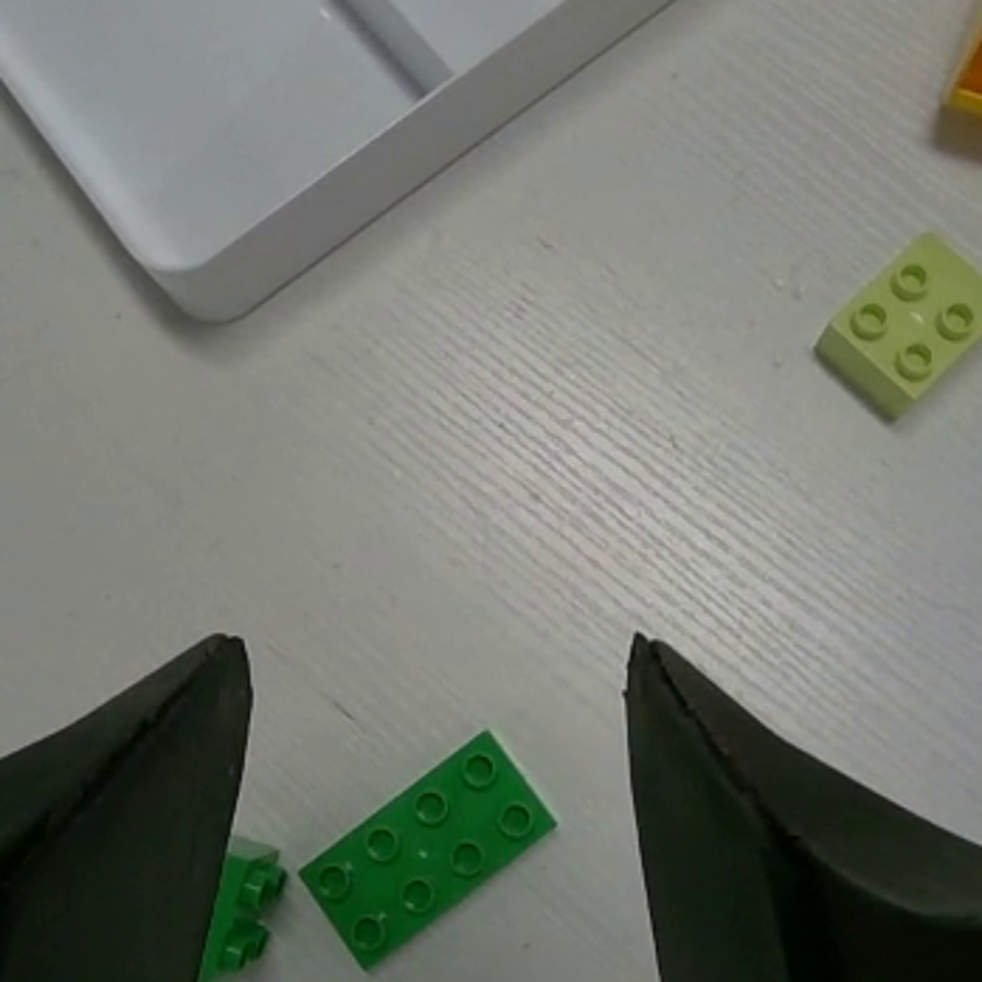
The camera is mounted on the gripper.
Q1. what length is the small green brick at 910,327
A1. about 4.4 cm

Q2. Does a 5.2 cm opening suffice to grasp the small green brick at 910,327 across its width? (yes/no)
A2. yes

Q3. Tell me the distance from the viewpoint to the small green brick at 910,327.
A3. about 29.7 cm

